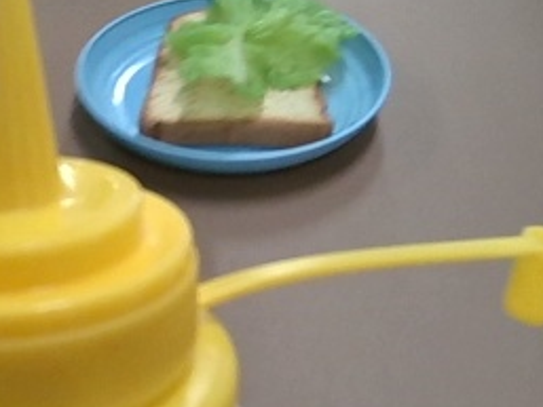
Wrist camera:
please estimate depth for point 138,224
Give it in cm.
8.5 centimeters.
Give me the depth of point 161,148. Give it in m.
0.467 meters.
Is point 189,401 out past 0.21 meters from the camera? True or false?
False.
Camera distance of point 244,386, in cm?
36.6 centimeters.
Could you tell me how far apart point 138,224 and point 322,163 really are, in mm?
416 millimeters.
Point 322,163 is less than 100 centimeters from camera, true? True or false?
True.
